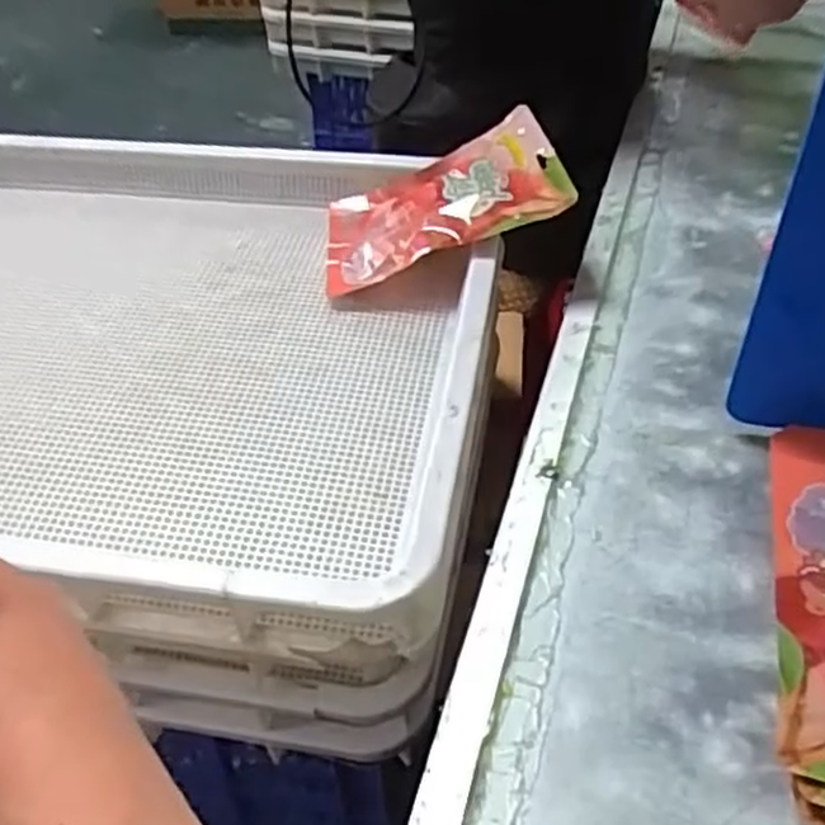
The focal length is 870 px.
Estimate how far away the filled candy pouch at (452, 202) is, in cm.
75.1
